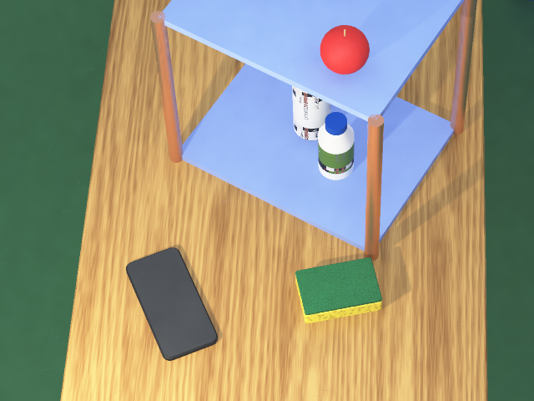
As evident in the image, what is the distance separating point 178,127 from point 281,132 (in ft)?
0.521

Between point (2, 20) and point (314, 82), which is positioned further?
point (2, 20)

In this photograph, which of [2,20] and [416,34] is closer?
[416,34]

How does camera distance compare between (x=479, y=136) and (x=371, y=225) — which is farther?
(x=479, y=136)

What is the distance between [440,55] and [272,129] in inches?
11.04

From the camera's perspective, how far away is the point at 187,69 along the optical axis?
2.546 meters

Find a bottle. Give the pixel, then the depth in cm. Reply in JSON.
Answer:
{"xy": [335, 147], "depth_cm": 235.6}

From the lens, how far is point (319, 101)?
2.378m

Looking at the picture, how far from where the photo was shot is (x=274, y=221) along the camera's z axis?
239.7 cm

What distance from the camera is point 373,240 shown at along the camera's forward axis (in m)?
2.313

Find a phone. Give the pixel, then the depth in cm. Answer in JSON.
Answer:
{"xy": [171, 304], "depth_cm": 232.2}

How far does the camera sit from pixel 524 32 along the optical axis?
3734 mm

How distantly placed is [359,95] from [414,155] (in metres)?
0.334

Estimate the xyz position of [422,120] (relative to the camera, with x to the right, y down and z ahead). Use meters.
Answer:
(0.221, -0.113, 2.469)

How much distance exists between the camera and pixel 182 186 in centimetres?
243.4

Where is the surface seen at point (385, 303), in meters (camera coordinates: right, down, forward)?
(0.159, 0.137, 2.321)

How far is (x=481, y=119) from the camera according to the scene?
8.135 feet

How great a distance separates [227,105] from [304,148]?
0.134 metres

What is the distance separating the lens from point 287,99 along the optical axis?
2497 millimetres
